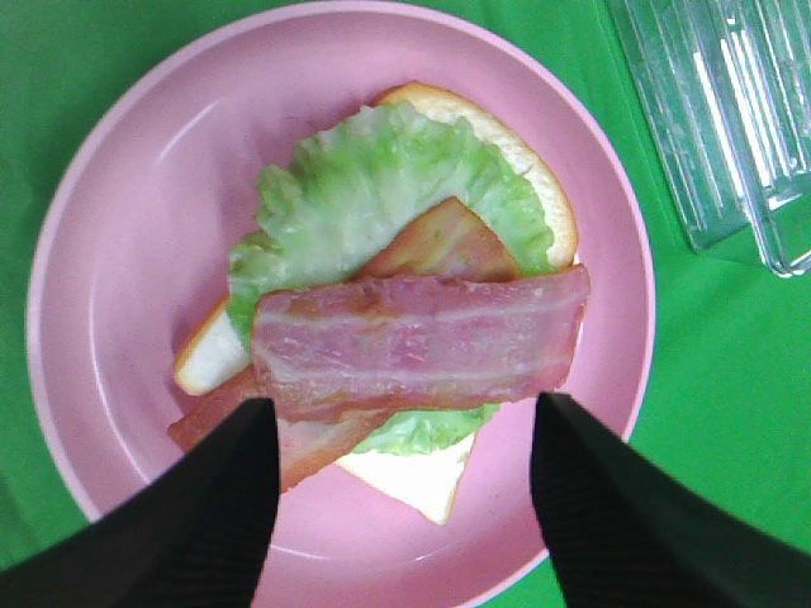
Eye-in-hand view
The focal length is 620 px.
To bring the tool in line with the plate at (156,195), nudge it left.
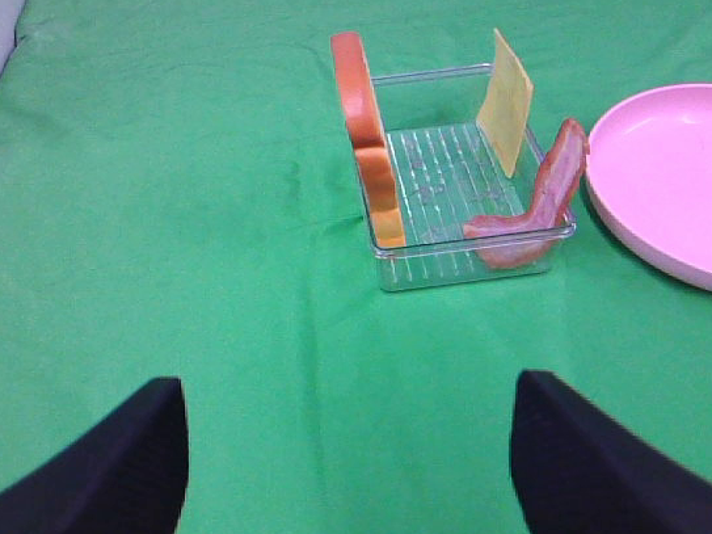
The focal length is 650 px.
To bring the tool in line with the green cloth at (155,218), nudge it left.
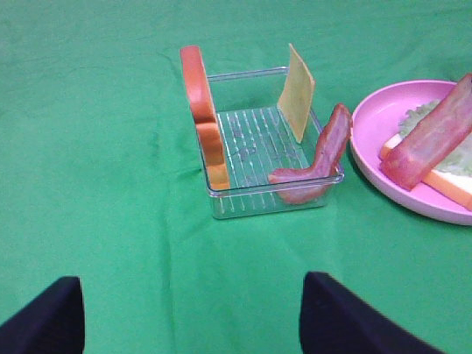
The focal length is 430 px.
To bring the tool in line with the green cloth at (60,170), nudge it left.
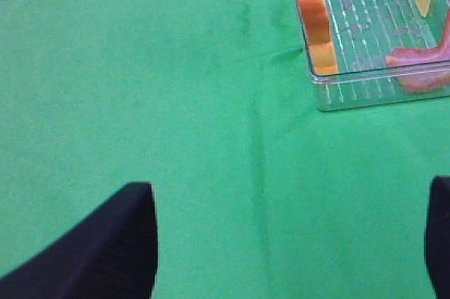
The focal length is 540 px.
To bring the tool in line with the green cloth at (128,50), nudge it left.
